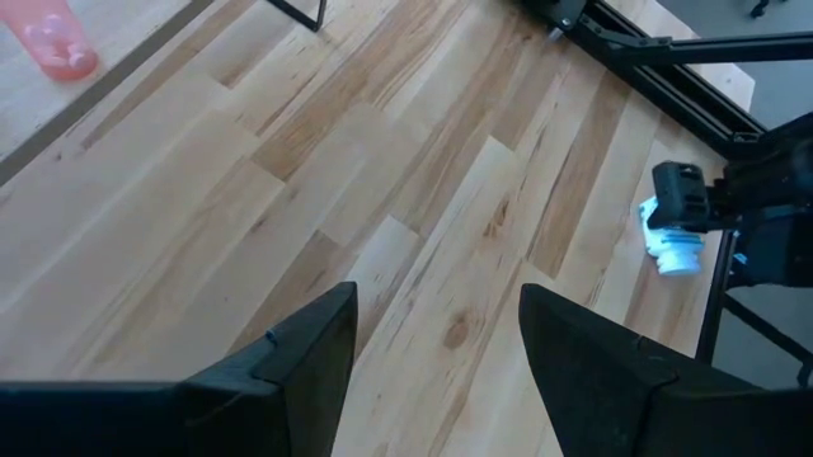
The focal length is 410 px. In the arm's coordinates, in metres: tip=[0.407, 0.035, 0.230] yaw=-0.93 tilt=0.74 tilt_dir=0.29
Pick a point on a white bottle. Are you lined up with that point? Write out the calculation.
White bottle: pixel (673, 243)
Going straight down, the gripper lands at: (332, 352)
Offset right in the image ≈ 0.343 m
Offset up in the image ≈ 0.114 m
Image right, in the arm's axes = (cos(yaw), sin(yaw)) = (cos(-0.93), sin(-0.93)) = (0.598, -0.802)
Image up, in the arm's axes = (-sin(yaw), cos(yaw)) = (0.802, 0.598)
Move = offset right × image right + offset up × image up = 0.343 × (0.598, -0.802) + 0.114 × (0.802, 0.598) = (0.297, -0.207) m
New position = tip + move = (0.407, 0.035) + (0.297, -0.207) = (0.704, -0.172) m
Distance to move = √(0.297² + (-0.207)²) = 0.362 m
Lined up (within 0.02 m)? 0.362 ≥ 0.02, so no
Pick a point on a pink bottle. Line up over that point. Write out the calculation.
Pink bottle: pixel (64, 42)
Going straight down, the gripper lands at: (332, 352)
Offset right in the image ≈ -0.151 m
Offset up in the image ≈ 0.126 m
Image right, in the arm's axes = (cos(yaw), sin(yaw)) = (cos(-0.93), sin(-0.93)) = (0.598, -0.802)
Image up, in the arm's axes = (-sin(yaw), cos(yaw)) = (0.802, 0.598)
Move = offset right × image right + offset up × image up = -0.151 × (0.598, -0.802) + 0.126 × (0.802, 0.598) = (0.011, 0.196) m
New position = tip + move = (0.407, 0.035) + (0.011, 0.196) = (0.418, 0.231) m
Distance to move = √(0.011² + 0.196²) = 0.196 m
Lined up before moving (within 0.02 m)? 0.196 ≥ 0.02, so no
